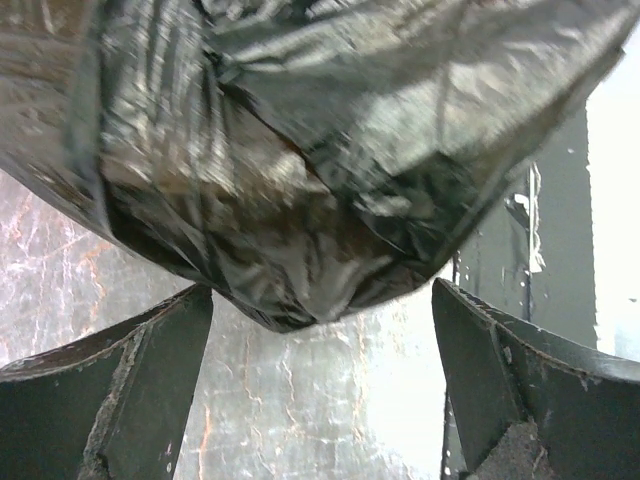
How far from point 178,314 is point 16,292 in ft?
1.002

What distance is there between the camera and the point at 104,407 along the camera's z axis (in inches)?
3.03

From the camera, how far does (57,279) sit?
0.330 m

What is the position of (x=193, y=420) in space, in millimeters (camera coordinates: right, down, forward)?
(-103, 139, 302)

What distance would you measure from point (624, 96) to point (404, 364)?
1.075ft

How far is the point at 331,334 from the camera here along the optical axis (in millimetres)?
317

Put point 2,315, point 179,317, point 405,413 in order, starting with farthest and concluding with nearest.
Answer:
point 2,315, point 405,413, point 179,317

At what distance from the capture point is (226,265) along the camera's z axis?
10.4 centimetres

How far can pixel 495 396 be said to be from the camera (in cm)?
9.4

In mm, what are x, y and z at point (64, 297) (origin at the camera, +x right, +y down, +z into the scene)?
(-220, 47, 326)

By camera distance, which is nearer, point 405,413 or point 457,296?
point 457,296

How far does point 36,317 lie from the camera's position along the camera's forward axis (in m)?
0.323

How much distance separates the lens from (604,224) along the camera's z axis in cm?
33.5

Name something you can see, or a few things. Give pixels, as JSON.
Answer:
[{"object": "bag", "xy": [301, 149]}]

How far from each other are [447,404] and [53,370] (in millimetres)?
294

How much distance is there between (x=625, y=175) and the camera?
0.346 meters

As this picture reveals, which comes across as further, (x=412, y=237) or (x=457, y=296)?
(x=457, y=296)
